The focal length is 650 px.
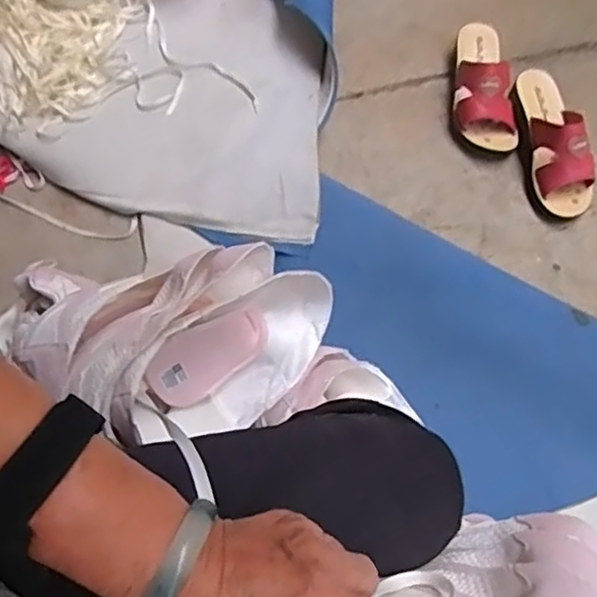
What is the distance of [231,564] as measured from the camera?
0.274 metres

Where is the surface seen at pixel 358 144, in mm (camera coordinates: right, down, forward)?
(87, -224, 1000)

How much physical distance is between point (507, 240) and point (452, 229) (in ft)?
0.250

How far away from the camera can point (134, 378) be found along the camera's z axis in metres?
0.526

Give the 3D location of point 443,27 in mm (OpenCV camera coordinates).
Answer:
(222, -414, 1075)

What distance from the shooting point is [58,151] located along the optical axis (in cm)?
92.0

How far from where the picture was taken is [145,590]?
25.9 cm

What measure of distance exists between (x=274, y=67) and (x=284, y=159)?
16.6cm

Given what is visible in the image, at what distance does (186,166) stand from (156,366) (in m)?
0.424

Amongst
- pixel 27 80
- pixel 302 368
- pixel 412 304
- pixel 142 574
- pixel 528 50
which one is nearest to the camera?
pixel 142 574

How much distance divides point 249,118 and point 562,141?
424 mm

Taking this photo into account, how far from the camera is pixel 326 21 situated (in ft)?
3.226

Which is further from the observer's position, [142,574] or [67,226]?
[67,226]

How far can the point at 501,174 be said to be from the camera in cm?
96.5

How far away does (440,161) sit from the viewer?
3.193 feet

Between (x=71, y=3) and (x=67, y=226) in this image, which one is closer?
(x=67, y=226)

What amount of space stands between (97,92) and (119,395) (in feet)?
1.964

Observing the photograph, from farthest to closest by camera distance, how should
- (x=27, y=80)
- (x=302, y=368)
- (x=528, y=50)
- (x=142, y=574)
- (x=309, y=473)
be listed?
(x=528, y=50), (x=27, y=80), (x=302, y=368), (x=309, y=473), (x=142, y=574)

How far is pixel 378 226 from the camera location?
86.0cm

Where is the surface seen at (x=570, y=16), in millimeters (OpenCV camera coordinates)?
(424, -436, 1095)

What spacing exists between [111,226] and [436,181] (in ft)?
1.519

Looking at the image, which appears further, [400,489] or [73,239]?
[73,239]

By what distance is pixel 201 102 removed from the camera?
96.3 centimetres
